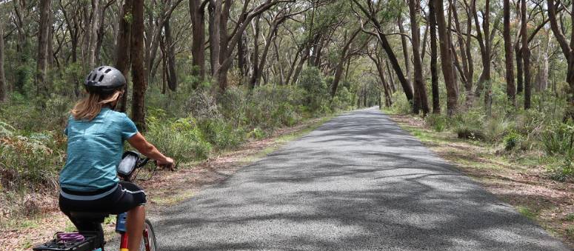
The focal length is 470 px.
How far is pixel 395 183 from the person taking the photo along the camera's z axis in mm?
7775

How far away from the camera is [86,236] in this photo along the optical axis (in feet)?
8.58

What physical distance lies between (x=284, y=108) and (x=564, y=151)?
54.9 ft

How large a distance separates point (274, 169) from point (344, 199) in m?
3.17

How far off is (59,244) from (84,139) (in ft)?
2.44

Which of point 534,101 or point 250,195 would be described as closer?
point 250,195

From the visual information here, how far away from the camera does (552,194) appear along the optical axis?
7599 mm

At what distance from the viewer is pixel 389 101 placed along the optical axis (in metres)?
72.2

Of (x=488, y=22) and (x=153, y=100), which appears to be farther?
(x=488, y=22)

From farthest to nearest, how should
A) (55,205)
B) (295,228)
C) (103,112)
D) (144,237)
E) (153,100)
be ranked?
(153,100) > (55,205) > (295,228) > (144,237) > (103,112)

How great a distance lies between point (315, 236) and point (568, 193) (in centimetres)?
489

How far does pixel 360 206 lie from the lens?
6272 millimetres

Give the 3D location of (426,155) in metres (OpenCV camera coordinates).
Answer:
(3.30, 0.73, 11.63)

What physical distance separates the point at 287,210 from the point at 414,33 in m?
24.7

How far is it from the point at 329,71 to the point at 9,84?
34815 mm

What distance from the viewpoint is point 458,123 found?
18738mm

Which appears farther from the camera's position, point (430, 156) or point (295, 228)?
point (430, 156)

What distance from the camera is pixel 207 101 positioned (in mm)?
15743

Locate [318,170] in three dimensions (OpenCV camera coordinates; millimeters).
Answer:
(608, 883, 9278)

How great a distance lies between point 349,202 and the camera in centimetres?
653

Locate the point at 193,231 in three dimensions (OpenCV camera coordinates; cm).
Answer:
(-105, 119, 522)

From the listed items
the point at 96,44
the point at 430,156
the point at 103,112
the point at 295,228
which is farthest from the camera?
the point at 96,44

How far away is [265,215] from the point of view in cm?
583
